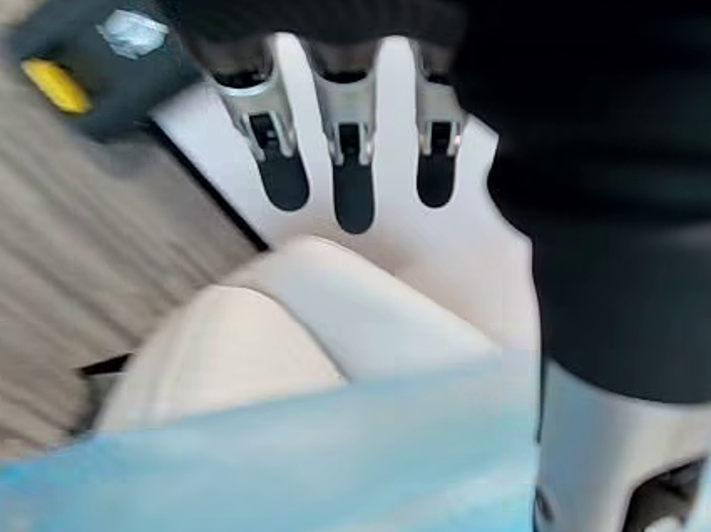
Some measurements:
Input: Is it the case that the surface at [608, 281] lies farther from the camera than the surface at [327, 30]? Answer yes or no.
Output: no
Input: How far do you reckon the surface at [608, 281] is from the surface at [35, 318], in inches?
Output: 41.6 inches
Input: Tell me how far into the scene the surface at [603, 404] sits, measured from the camera. Use inches.
Output: 2.2 inches
Input: What's the range from the camera to the surface at [61, 293], in inches?
Output: 39.7 inches
Input: how about the surface at [280, 10], is it farther than 1.6 inches from the camera
Answer yes or no.
Output: yes
Input: Which lies at a shorter distance from the camera: the surface at [35, 318] or the surface at [392, 7]?
Output: the surface at [392, 7]
Input: How much is the distance from the surface at [327, 30] to the surface at [280, 10], in inches?
Output: 0.3 inches
